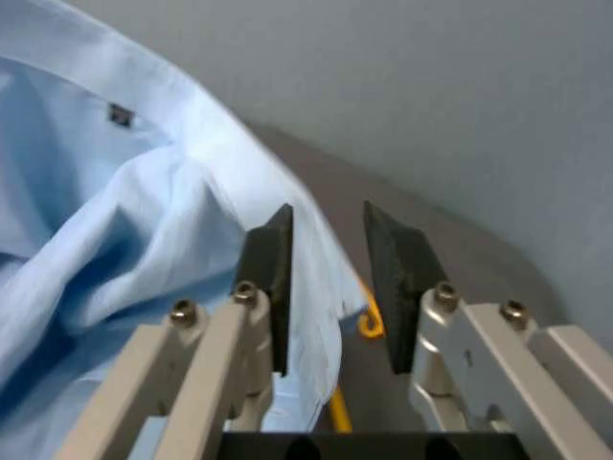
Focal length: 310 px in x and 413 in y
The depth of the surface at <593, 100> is 29.4 cm.
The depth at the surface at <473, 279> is 37.3 cm.
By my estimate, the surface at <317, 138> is 41.8 cm from the camera.
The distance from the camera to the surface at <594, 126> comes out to 30.4 cm.
